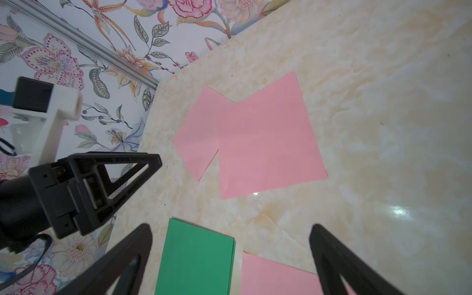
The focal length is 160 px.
**Question:** Estimate the left/right move needed to align the gripper with the green paper located at (x=195, y=267). Give it in metres. Roughly is fine.
**Answer:** Estimate: 0.07 m left.

**Question:** Is the gripper going to be short of the green paper located at (x=195, y=267) even after moving 0.14 m in the direction it points? Yes or no?
**Answer:** No.

**Question:** Are my finger tips less than 0.16 m off from the pink paper located at (x=195, y=140)? Yes or no?
**Answer:** No.

